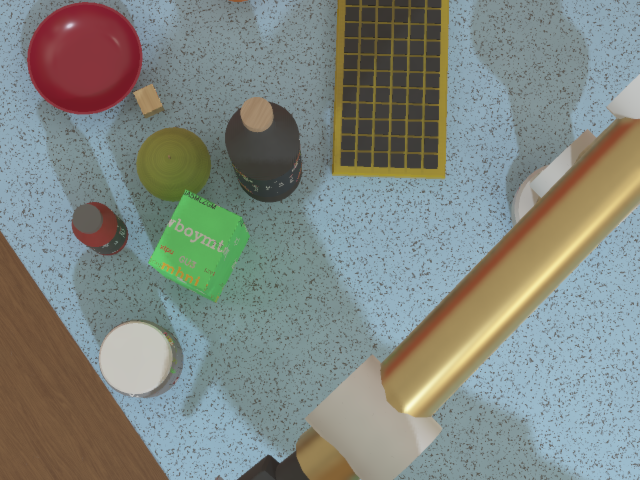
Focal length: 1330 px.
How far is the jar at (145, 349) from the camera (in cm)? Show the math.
Actual size ~ 8.2 cm
Opposite edges: (123, 394), (158, 325)
Size in pixels = sqrt((158 - 123)**2 + (394 - 325)**2) = 77 px
Depth = focal length * actual size / size in pixels = 1330 * 8.2 / 77 = 141.6 cm
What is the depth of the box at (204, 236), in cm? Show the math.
Actual size ~ 9.5 cm
Opposite edges: (181, 285), (220, 206)
Size in pixels = sqrt((220 - 181)**2 + (285 - 206)**2) = 88 px
Depth = focal length * actual size / size in pixels = 1330 * 9.5 / 88 = 143.6 cm
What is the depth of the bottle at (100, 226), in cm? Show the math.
Actual size ~ 4.6 cm
Opposite edges: (84, 243), (114, 213)
Size in pixels = sqrt((114 - 84)**2 + (243 - 213)**2) = 42 px
Depth = focal length * actual size / size in pixels = 1330 * 4.6 / 42 = 145.7 cm
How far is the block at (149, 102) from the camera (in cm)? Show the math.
Actual size ~ 3.3 cm
Opposite edges: (143, 88), (154, 114)
Size in pixels = sqrt((154 - 143)**2 + (114 - 88)**2) = 28 px
Depth = focal length * actual size / size in pixels = 1330 * 3.3 / 28 = 156.8 cm
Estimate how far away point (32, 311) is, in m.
2.445
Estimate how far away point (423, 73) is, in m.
1.537
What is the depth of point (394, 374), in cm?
115.0
